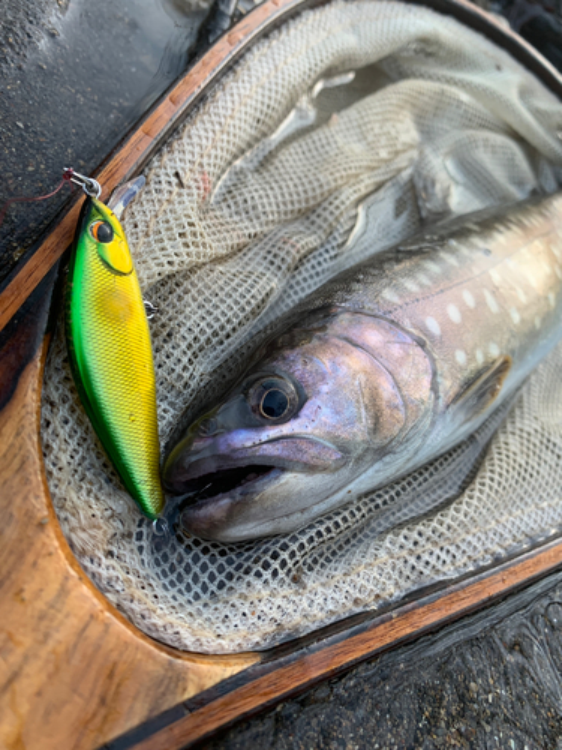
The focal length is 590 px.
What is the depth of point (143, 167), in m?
0.135
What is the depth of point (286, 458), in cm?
12.1
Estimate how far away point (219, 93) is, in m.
0.150
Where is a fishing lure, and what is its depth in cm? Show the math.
Location: (114, 348)
Edge pixels: (78, 174), (147, 516)
Size in the image = √((147 - 78)² + (516 - 174)²) = 349 px
Real size ≈ 6.8 cm
Depth = focal length · real size / size in the image = 590 · 6.8 / 349 = 11.5 cm
